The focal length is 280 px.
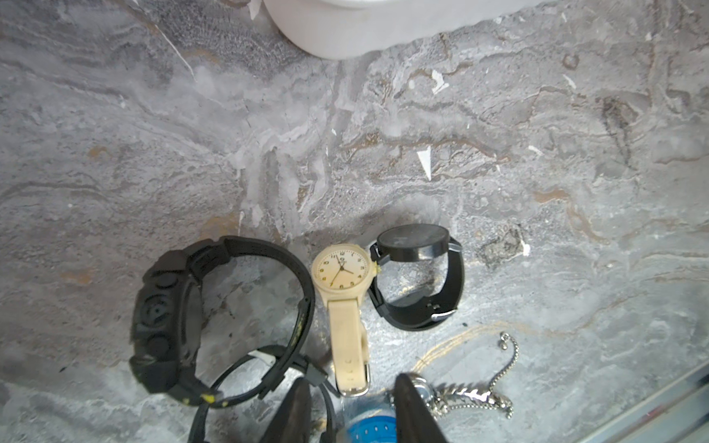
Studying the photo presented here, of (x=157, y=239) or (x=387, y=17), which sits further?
(x=157, y=239)

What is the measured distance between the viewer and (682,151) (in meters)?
0.222

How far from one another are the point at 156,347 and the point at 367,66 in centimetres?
17.2

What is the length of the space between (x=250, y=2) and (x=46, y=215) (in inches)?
5.94

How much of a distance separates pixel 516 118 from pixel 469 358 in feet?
0.512

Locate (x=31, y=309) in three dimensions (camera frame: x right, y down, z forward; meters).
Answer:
(-0.164, 0.042, 0.138)

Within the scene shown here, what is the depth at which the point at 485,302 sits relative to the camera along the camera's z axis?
0.188 meters

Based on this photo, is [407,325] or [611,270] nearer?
[407,325]

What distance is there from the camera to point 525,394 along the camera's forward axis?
0.193m

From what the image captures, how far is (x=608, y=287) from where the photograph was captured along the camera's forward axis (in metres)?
0.207

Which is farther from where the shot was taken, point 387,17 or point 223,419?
point 223,419

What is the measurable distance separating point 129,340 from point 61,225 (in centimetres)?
6.5

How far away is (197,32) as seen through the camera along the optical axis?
155 mm

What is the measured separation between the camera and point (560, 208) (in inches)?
7.86

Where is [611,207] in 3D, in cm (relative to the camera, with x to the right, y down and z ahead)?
(19.2, -0.9, 20.8)

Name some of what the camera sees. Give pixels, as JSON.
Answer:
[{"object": "silver chain bracelet", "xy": [478, 397]}]

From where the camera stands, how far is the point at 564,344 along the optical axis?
200mm

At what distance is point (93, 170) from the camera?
0.474 ft
